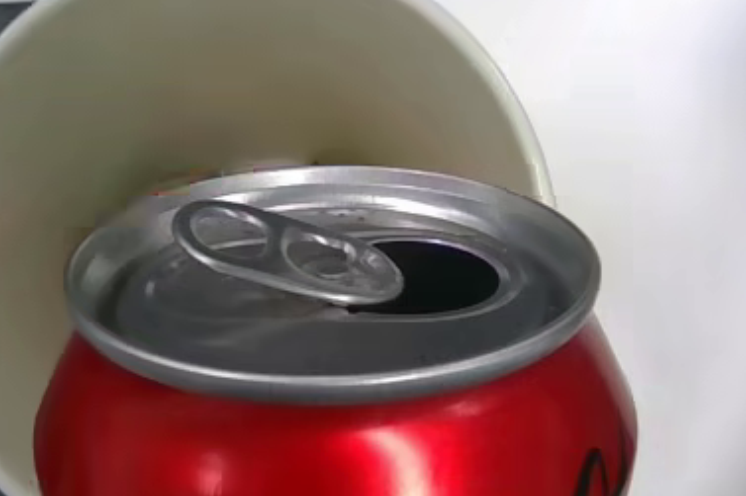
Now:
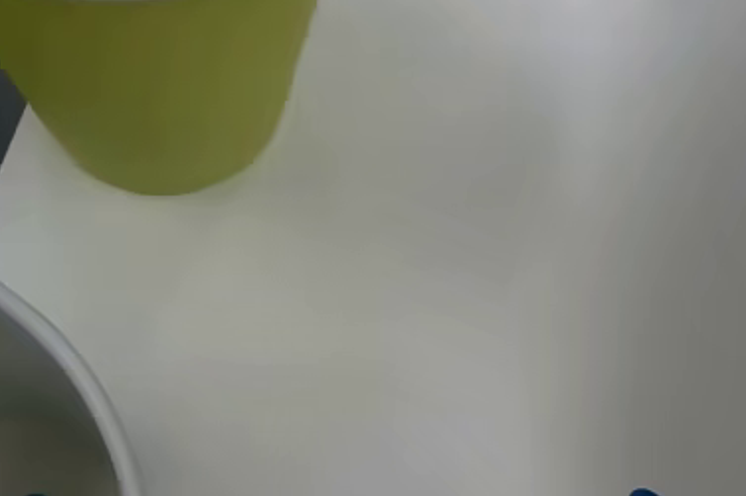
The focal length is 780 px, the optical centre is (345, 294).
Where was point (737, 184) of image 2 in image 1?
out of view
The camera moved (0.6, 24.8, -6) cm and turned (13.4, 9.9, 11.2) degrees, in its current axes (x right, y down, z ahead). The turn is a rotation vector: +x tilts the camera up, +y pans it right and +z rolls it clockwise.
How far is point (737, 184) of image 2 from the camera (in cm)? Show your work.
Same point in image 1: out of view, so can't triangulate
Depth ≈ 57.1 cm
